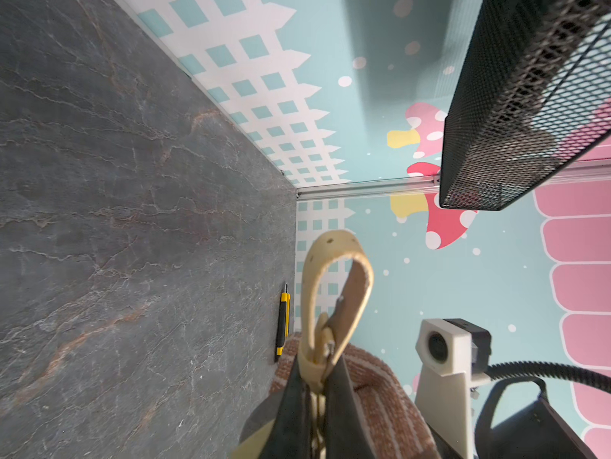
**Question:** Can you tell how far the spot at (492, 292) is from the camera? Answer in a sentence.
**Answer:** The range from the camera to the spot at (492, 292) is 619 mm.

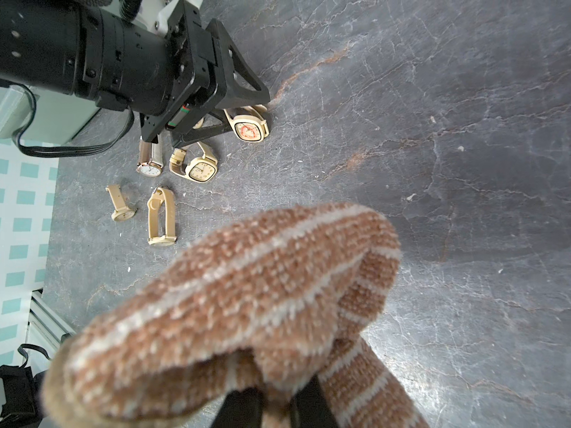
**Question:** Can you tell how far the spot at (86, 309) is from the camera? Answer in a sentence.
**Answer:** The range from the camera to the spot at (86, 309) is 443 mm.

